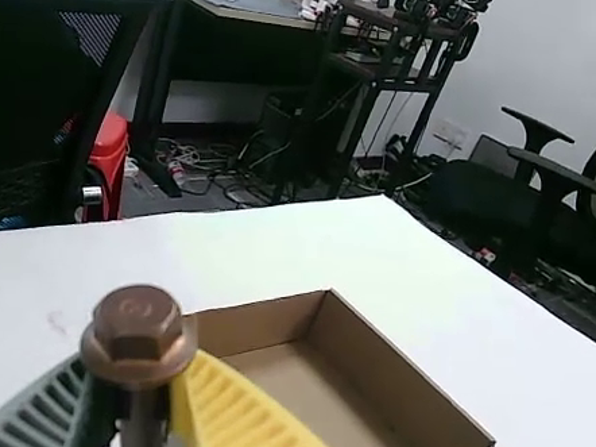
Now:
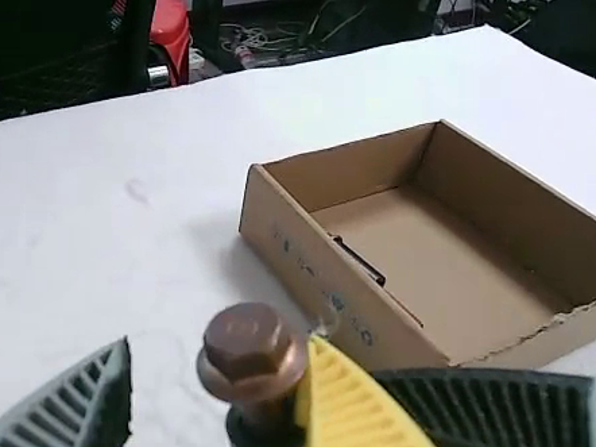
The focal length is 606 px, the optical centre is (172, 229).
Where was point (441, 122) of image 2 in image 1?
[330, 291]
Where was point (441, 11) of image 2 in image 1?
[356, 155]
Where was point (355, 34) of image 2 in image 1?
[280, 163]
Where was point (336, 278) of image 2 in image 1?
hidden
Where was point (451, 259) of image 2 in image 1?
[329, 416]
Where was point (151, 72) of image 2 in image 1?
[85, 191]
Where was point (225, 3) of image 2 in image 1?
[164, 120]
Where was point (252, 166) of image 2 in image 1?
hidden
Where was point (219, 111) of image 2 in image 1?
[144, 250]
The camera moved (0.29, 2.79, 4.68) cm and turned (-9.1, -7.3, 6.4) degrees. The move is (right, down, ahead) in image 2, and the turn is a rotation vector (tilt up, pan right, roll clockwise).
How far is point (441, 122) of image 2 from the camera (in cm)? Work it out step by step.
In image 1: (330, 291)
Lens distortion: small
With the camera's turn undone = (330, 291) rotated by (9.1, 7.3, -6.4) degrees = (416, 172)
Disparity in y = 172 - 122 = 50 px
Pixels from centre = 172 - 229 = -57 px
Depth = (focal length * move down - pixels from centre * move ahead) / disparity = (606 * 2.79 - (-57) * 4.68) / 50 = (1690.74 - (-266.76)) / 50 = 1957.5 / 50 = 39.1 cm
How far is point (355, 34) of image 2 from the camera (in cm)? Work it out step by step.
In image 1: (280, 163)
Lens distortion: small
With the camera's turn undone = (280, 163) rotated by (9.1, 7.3, -6.4) degrees = (353, 42)
Disparity in y = 42 - 34 = 8 px, too small to triangulate
Depth ~ 249.4 cm
